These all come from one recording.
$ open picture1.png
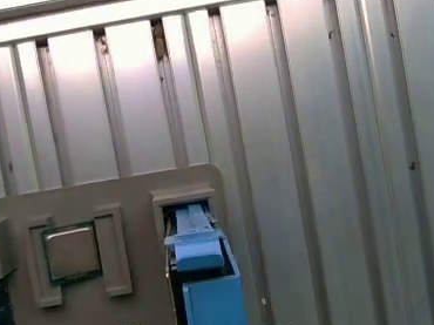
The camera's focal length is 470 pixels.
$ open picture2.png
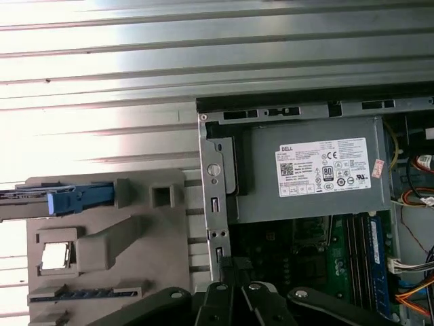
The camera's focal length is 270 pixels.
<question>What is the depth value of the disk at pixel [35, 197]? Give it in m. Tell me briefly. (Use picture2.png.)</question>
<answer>About 0.220 m from the camera.</answer>
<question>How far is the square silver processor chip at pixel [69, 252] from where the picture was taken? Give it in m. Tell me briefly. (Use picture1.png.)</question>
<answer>Around 0.298 m.</answer>
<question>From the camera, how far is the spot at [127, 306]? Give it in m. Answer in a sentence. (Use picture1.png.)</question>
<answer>It's 0.312 m away.</answer>
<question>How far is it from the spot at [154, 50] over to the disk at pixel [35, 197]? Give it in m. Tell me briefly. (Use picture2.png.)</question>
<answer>0.260 m</answer>
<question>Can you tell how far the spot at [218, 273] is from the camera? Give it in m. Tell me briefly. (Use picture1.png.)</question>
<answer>About 0.167 m.</answer>
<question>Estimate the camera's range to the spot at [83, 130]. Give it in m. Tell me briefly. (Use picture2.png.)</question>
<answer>0.378 m.</answer>
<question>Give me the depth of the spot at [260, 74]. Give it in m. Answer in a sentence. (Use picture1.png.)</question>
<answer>Its depth is about 0.327 m.</answer>
